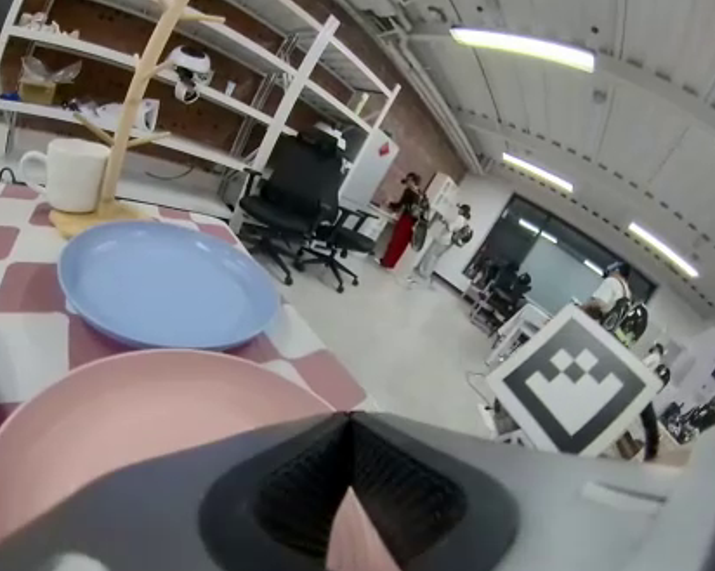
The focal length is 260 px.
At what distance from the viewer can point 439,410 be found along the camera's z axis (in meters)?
1.562

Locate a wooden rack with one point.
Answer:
(141,89)

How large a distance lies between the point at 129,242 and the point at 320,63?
9.586ft

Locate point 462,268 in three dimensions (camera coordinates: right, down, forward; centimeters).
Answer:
(235.8, -39.2, 566.8)

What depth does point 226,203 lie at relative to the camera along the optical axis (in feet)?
7.743

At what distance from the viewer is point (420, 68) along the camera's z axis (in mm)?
2533

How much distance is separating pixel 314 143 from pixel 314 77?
1012 mm

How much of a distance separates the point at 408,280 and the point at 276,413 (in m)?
3.826

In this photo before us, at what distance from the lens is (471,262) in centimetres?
558.3

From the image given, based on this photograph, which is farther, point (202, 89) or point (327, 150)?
point (327, 150)

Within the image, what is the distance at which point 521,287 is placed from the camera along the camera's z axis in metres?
4.101

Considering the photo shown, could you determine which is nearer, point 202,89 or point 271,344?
point 271,344

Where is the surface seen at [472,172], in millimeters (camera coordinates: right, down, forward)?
(2642, -2567, 5463)

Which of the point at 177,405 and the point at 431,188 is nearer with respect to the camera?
the point at 177,405

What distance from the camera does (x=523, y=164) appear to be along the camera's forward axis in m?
3.565

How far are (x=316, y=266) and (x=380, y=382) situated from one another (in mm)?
1365

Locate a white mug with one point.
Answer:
(75, 170)

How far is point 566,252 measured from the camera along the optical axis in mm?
4631

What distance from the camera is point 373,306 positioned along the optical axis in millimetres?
2438
